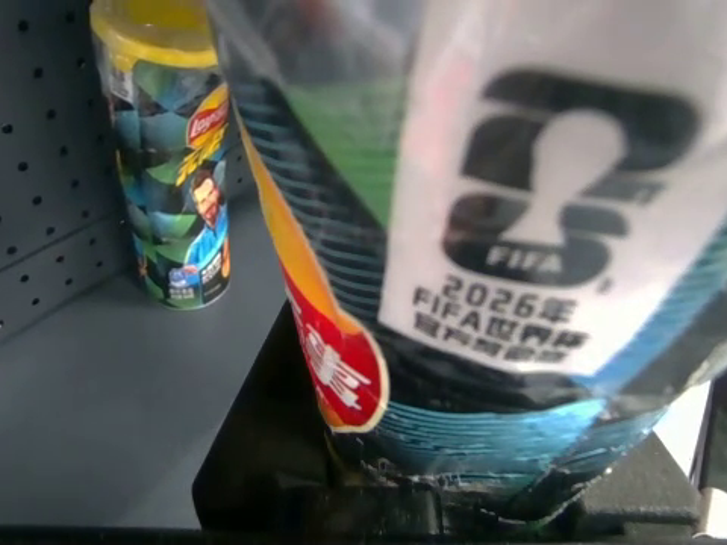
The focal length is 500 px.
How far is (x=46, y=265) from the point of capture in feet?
1.071

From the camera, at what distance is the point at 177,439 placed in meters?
0.311

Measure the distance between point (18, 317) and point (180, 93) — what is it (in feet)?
0.642

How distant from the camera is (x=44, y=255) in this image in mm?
321

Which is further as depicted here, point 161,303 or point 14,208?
point 161,303

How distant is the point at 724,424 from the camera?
1.622 ft

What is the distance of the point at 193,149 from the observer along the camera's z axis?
275 millimetres

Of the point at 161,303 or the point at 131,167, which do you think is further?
the point at 161,303

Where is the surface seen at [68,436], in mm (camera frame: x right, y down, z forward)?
(-174, 97, 299)

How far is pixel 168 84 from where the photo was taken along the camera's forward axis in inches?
9.45

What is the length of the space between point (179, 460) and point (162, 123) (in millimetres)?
194

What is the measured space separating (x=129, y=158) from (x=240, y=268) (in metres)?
0.159

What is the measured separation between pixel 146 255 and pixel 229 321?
0.269 ft

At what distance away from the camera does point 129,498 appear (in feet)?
0.925

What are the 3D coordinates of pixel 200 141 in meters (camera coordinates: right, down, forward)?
(-0.088, -0.072, 0.276)

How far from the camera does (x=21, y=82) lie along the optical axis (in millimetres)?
256

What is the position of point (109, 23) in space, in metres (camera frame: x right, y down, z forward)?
(-0.115, -0.113, 0.231)

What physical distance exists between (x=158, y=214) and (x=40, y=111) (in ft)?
0.256

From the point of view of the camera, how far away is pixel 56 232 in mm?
321
